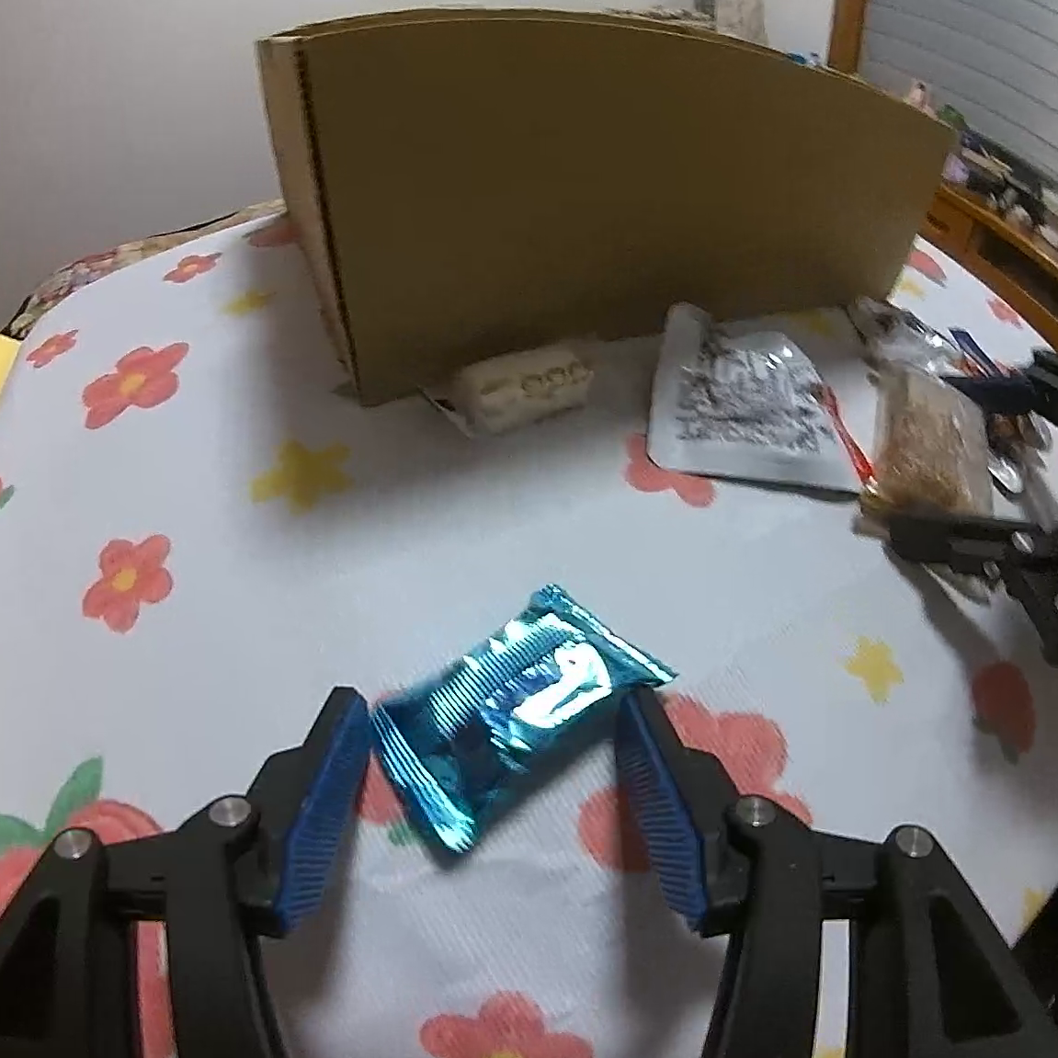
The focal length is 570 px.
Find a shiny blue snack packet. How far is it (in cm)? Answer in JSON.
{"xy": [462, 739], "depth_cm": 11.3}
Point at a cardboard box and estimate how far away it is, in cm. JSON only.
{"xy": [493, 183], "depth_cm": 13.2}
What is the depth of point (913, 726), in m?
0.120
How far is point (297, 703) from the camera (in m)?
0.127
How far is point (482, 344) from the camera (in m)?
0.182
